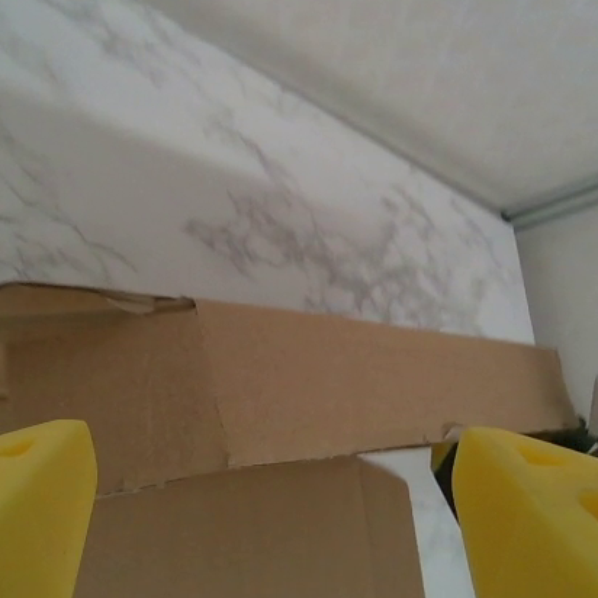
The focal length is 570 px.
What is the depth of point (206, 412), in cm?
14.6
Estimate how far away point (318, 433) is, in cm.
16.9
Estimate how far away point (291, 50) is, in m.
0.494
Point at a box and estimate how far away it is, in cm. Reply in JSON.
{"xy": [187, 388], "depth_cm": 14.8}
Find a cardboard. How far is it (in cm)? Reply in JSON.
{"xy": [241, 576], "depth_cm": 32.8}
